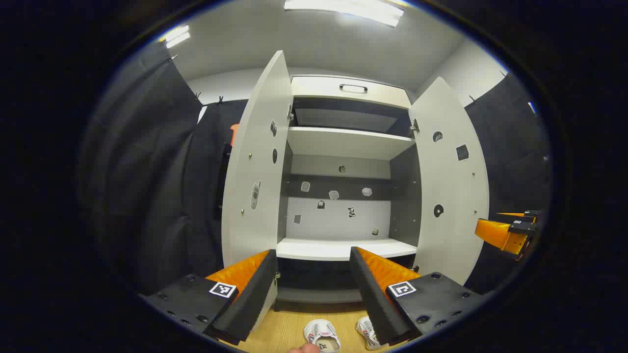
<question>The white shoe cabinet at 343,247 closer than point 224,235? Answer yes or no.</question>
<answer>No</answer>
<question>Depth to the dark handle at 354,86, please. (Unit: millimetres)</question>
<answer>515</answer>
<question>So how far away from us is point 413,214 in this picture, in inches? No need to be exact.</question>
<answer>19</answer>
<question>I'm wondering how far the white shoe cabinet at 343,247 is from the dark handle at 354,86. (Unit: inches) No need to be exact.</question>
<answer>28</answer>
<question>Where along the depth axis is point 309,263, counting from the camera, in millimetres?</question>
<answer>648</answer>
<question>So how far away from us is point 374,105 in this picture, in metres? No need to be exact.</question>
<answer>0.53</answer>
